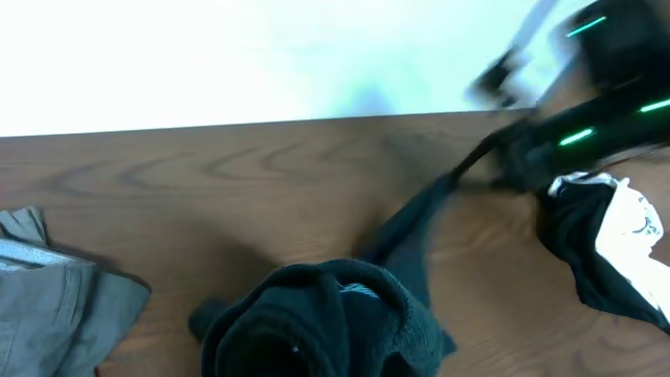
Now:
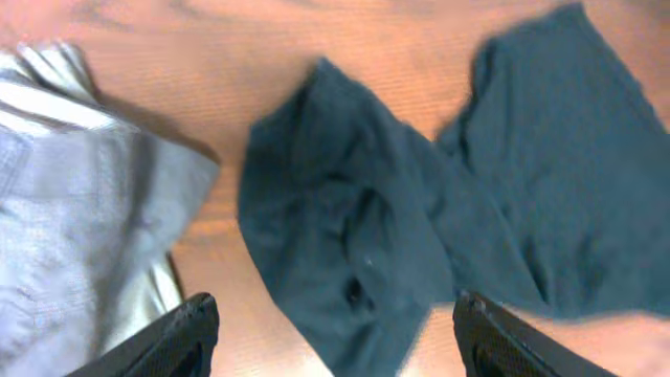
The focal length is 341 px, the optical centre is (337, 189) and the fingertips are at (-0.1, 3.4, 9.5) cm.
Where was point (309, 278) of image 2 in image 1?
out of view
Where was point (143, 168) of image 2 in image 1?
[90, 294]
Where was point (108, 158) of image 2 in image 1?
[72, 283]
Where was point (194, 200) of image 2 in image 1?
[127, 320]
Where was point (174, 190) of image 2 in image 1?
[112, 312]
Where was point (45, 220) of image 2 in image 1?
[10, 334]
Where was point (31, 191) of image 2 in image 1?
[2, 311]
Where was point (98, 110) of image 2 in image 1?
[58, 253]
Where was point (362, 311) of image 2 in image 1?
out of view
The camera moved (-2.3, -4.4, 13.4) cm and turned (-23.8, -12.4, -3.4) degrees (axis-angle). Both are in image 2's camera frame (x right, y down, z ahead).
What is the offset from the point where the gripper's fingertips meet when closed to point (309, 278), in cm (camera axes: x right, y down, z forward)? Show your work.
Match in image 1: out of view, so can't triangulate
Depth ≈ 28.4 cm
Right of the camera = (x - centre x) × depth / focal length = (309 - 337) × 28.4 / 341 = -2.3 cm
Down from the camera = (y - centre y) × depth / focal length = (278 - 189) × 28.4 / 341 = 7.4 cm
Offset = (right, down, depth) - fingertips = (-2.3, 7.4, 28.4) - (-0.1, 3.4, 9.5) = (-2.2, 4.0, 18.9) cm
Between the fingers? no
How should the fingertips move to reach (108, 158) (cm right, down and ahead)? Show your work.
Match in image 1: (72, 283)
Lens distortion: small
Corrected for the turn = (72, 283) rotated by (23.8, 12.4, 3.4) degrees = (178, 124)
Shift in x = 178 - 108 = 70 px
Pixels from centre = 178 - 337 = -159 px
Depth = (focal length × move right - pixels from centre × move ahead) / shift = (341 × (-2.3) - (-159) × 13.4) / 70 = (-784.3 - (-2130.6)) / 70 = 1346.3 / 70 = 19.2 cm
Right of the camera = (x - centre x) × depth / focal length = (108 - 337) × 19.2 / 341 = -12.9 cm
Down from the camera = (y - centre y) × depth / focal length = (158 - 189) × 19.2 / 341 = -1.7 cm
Offset = (right, down, depth) - fingertips = (-12.9, -1.7, 19.2) - (-0.1, 3.4, 9.5) = (-12.8, -5.1, 9.7) cm
Between the fingers? no
